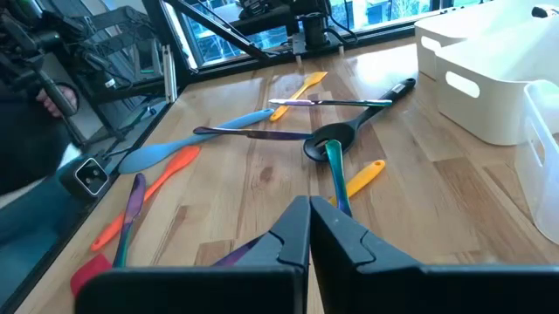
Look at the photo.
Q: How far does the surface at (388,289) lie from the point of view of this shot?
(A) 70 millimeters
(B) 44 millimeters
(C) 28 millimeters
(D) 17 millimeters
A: B
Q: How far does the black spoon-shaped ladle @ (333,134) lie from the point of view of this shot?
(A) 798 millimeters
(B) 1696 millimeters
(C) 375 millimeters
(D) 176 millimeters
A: C
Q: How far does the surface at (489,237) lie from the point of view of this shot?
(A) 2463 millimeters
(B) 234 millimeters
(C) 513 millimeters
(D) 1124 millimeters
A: B
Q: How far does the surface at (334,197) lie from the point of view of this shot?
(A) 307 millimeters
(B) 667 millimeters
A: A
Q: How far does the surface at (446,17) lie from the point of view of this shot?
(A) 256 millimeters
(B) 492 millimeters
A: B
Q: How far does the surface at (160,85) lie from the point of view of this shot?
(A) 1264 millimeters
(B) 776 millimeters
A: B
